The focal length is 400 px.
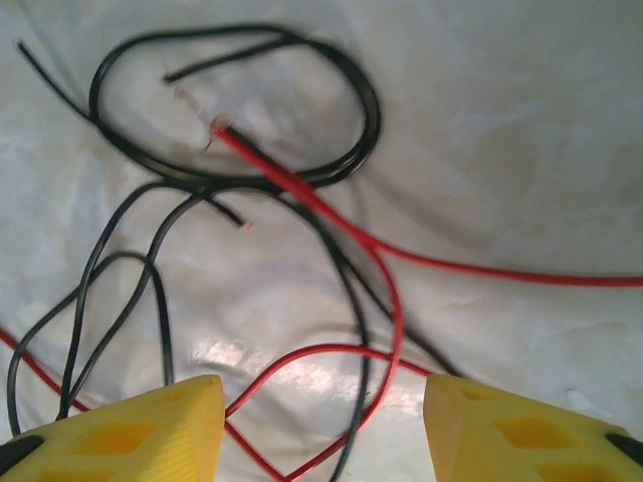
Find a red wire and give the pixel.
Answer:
(301, 191)

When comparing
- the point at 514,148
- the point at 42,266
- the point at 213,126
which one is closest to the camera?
the point at 514,148

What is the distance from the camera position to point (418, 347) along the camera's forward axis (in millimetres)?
147

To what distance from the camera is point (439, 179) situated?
13.9cm

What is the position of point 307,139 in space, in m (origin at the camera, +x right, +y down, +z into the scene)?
(-0.005, -0.039, 0.147)

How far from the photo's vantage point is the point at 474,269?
5.49 inches

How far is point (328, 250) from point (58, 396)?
0.152 meters

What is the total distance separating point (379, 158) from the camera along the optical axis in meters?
0.142

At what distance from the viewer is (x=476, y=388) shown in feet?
0.270

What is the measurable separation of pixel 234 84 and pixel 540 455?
5.76 inches

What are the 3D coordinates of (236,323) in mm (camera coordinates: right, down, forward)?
(-35, 32, 163)

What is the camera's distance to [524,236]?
0.135 meters

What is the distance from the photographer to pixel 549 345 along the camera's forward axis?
13.8 centimetres

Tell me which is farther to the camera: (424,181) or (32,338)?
(32,338)

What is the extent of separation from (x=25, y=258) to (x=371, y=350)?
0.537ft

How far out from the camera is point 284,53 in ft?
0.475

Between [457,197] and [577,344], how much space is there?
66mm

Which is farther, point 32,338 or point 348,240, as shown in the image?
point 32,338
